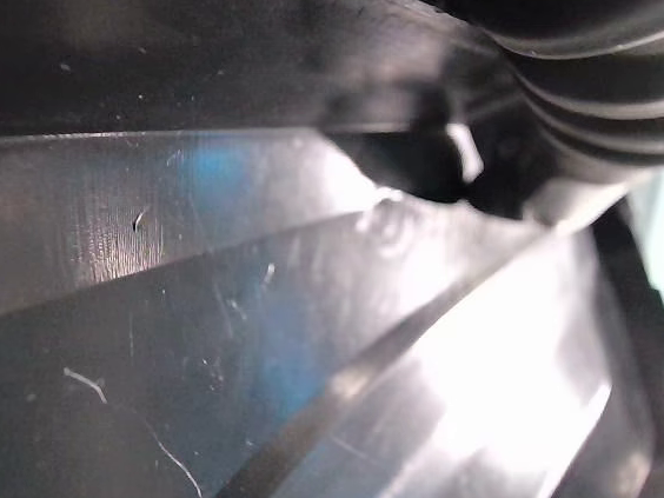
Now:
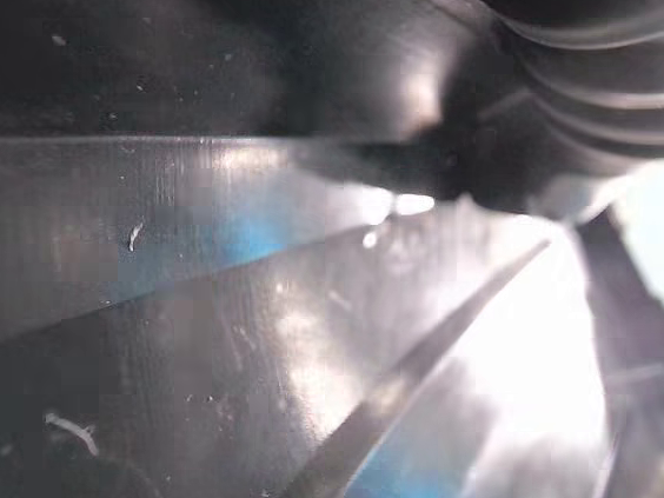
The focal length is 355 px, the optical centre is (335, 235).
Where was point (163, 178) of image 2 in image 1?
moved
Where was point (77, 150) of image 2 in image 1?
moved
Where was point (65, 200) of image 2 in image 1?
moved
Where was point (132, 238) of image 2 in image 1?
moved
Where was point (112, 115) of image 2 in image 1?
on the gripper
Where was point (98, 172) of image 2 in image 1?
moved
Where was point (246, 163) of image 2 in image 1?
moved
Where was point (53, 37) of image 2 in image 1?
on the gripper
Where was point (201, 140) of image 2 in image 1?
moved
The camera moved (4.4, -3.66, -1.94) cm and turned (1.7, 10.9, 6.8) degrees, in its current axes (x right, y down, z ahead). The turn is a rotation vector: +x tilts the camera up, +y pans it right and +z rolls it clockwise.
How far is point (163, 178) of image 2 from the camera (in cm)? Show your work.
In image 1: it moved, so can't triangulate
Depth ≈ 7.1 cm
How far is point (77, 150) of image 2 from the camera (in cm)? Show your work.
In image 1: it moved, so can't triangulate
Depth ≈ 6.3 cm
